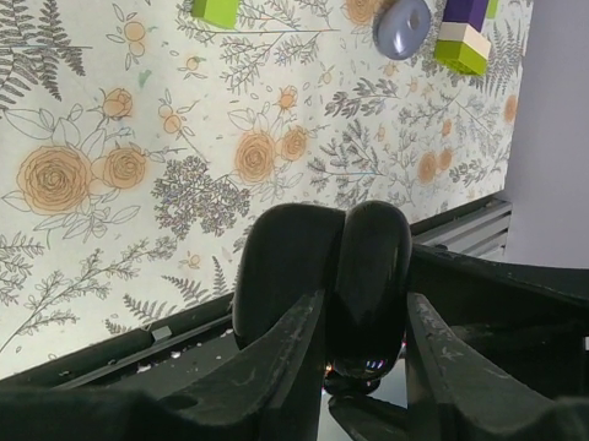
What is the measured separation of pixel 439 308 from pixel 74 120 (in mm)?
236

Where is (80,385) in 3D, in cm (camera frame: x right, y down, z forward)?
(-14.0, 10.9, 36.8)

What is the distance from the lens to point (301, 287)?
156 mm

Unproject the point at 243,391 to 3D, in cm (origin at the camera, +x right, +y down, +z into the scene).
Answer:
(-0.7, 2.5, 7.7)

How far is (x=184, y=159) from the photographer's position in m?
0.379

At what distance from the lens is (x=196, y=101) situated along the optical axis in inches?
14.70

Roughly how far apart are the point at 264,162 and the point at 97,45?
0.493 feet

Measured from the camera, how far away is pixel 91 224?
0.345m

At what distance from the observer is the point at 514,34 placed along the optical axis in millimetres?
676

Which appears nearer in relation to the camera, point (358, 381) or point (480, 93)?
point (358, 381)

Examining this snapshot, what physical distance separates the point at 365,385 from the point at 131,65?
0.862 ft

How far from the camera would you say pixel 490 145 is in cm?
70.9

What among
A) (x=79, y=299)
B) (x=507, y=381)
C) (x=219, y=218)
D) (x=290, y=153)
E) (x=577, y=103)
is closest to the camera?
(x=507, y=381)

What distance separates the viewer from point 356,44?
468 millimetres

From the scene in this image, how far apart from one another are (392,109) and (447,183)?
165mm

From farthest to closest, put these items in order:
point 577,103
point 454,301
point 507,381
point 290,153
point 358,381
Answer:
point 577,103 → point 290,153 → point 454,301 → point 358,381 → point 507,381

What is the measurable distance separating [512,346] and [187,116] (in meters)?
0.261

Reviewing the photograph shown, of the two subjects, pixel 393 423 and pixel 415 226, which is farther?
pixel 415 226

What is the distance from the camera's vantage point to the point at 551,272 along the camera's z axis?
184mm

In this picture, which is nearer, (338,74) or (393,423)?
(393,423)

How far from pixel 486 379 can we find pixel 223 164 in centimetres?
34.0

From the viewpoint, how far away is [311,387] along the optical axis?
106 millimetres

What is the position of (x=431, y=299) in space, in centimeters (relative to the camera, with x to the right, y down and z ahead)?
(5.4, 3.1, 20.1)
